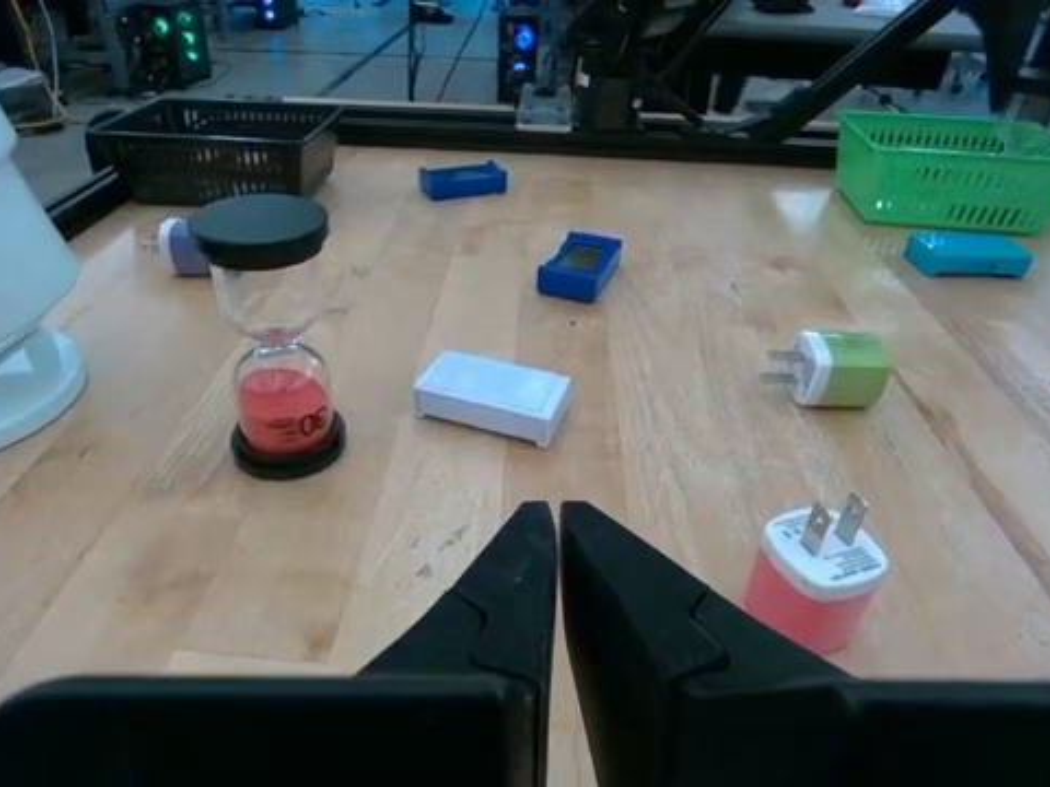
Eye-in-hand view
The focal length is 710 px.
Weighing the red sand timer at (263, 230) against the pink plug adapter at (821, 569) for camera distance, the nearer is the pink plug adapter.
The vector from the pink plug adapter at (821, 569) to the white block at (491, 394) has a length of 144 mm.
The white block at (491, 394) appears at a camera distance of 296 mm.
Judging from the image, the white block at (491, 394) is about 63 mm long.
